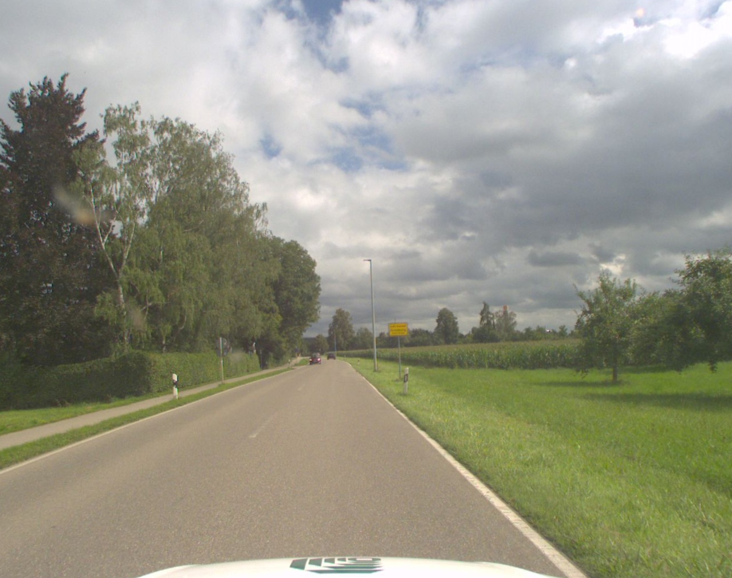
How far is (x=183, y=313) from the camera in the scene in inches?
1567

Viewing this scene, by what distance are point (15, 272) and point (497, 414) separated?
2863cm

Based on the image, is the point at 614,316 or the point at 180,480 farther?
the point at 614,316

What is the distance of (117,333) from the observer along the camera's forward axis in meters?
35.6

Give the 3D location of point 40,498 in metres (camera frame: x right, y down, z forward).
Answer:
(-3.60, 2.27, 5.68)

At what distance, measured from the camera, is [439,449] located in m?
8.27

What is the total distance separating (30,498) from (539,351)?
4242 cm

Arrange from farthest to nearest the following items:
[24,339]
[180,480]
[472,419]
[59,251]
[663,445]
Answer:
[24,339]
[59,251]
[472,419]
[663,445]
[180,480]

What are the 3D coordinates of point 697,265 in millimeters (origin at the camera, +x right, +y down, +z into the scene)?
(11321, -705, 20161)

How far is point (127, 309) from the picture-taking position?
32.1m

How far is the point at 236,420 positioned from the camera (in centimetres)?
1213

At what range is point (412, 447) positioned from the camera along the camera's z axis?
8.58m

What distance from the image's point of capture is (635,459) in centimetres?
793

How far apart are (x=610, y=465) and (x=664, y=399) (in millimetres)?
12864

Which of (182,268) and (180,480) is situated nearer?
(180,480)

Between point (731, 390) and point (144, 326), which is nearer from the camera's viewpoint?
point (731, 390)

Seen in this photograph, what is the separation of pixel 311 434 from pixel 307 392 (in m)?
10.9

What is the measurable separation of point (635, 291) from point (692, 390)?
7786mm

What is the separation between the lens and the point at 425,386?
23.4m

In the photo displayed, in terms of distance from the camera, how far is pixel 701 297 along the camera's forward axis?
21.0m

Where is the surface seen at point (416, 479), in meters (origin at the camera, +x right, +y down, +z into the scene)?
(0.57, 2.21, 6.37)

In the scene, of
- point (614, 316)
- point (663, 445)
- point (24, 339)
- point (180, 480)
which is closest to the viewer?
point (180, 480)

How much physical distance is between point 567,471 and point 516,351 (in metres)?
39.4
